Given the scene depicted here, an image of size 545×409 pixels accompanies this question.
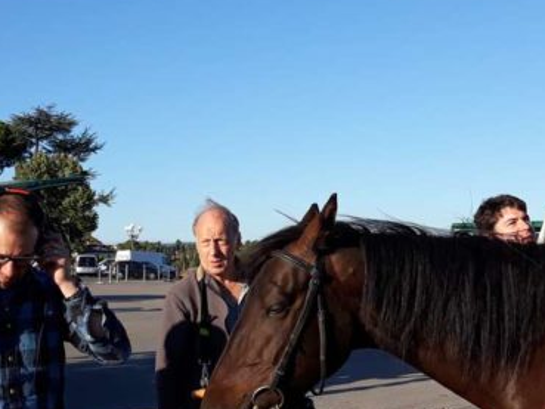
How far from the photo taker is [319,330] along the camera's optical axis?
3.18m

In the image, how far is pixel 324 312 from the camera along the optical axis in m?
3.20

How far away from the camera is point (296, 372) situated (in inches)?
126

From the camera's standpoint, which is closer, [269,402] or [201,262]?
[269,402]

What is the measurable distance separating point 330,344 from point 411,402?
9.33 m

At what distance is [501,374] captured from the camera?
3223 mm

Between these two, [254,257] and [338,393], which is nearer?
[254,257]

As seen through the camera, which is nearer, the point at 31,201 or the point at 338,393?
the point at 31,201

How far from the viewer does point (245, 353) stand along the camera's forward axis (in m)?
3.20

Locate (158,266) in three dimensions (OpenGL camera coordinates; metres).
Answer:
(-6.67, -3.66, -56.07)

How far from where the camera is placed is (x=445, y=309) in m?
3.25

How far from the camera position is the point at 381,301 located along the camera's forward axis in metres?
3.26

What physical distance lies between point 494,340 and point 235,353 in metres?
0.88

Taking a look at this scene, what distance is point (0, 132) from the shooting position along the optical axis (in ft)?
165

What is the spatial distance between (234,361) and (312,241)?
0.48m

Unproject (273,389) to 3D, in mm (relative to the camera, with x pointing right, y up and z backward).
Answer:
(5, -609, -3132)

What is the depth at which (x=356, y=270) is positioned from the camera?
10.8ft

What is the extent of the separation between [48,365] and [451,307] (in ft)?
4.78

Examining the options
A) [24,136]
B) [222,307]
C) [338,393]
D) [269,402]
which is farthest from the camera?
[24,136]

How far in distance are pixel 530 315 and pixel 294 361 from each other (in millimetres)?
808

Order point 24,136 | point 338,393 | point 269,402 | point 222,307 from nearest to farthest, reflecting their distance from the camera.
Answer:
point 269,402, point 222,307, point 338,393, point 24,136

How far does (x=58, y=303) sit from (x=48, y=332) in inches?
5.5

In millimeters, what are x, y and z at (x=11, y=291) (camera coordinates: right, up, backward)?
(-934, -313, -3419)
